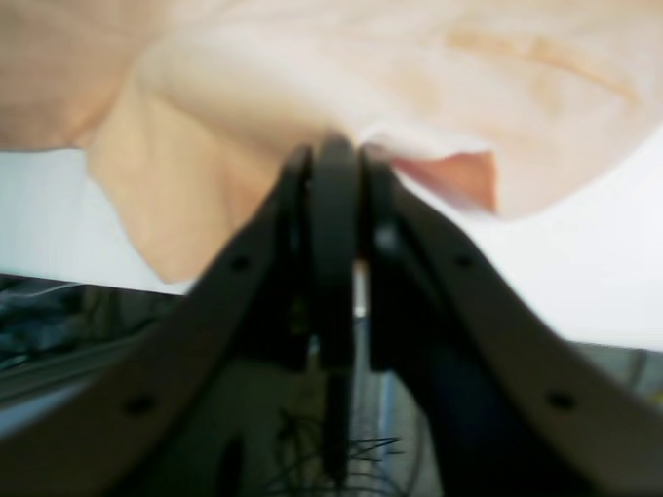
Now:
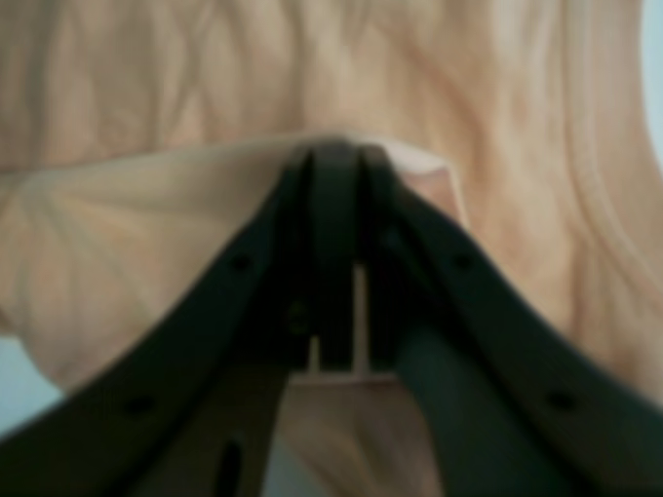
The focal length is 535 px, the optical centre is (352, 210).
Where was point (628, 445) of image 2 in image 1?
on the gripper
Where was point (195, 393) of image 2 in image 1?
on the gripper
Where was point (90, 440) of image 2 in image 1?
on the gripper
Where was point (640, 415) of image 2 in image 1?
on the gripper
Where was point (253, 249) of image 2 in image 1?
on the gripper
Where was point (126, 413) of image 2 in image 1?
on the gripper
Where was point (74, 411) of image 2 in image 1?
on the gripper
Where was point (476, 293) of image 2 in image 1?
on the gripper
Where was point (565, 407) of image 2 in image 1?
on the gripper
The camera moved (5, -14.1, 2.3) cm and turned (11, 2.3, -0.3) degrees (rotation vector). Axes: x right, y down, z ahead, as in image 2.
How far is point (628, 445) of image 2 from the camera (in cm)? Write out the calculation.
In image 1: it moves with the camera, so can't triangulate
Depth ≈ 5.3 cm
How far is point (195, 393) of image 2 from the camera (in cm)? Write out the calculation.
In image 1: it moves with the camera, so can't triangulate
Depth ≈ 6.1 cm
